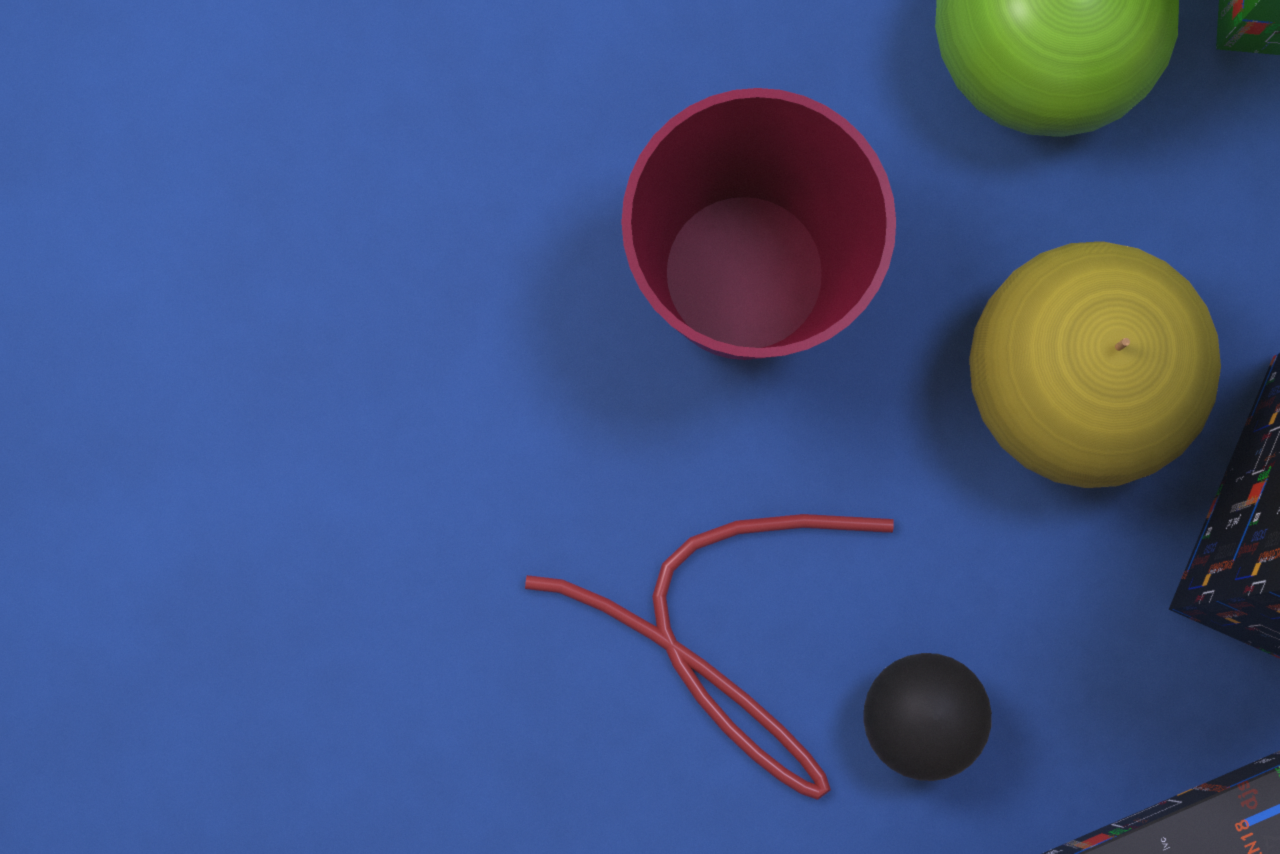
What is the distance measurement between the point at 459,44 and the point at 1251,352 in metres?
0.302

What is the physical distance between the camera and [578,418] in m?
0.794

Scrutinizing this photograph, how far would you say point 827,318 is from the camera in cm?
74.4

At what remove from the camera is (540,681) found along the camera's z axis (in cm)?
78.3

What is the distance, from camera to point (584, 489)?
79.1cm

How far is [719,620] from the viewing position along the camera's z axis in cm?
78.6

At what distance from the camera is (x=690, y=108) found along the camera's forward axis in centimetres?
71.7

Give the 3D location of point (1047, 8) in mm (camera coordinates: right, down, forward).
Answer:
(133, -136, 737)

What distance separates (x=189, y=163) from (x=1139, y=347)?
1.105 feet

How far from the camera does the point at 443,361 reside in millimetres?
796

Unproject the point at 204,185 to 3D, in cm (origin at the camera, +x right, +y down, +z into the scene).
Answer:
(-15.5, -8.6, 80.3)

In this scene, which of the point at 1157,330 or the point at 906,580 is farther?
the point at 906,580

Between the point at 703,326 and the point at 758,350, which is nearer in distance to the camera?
the point at 758,350

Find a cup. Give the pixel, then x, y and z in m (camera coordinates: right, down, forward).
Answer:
(758, 223), at (0.042, -0.072, 0.799)

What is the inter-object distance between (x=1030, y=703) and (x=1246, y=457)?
0.112m

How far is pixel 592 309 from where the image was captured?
2.621 ft

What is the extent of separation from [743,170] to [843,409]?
91mm

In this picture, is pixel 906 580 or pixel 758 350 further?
pixel 906 580
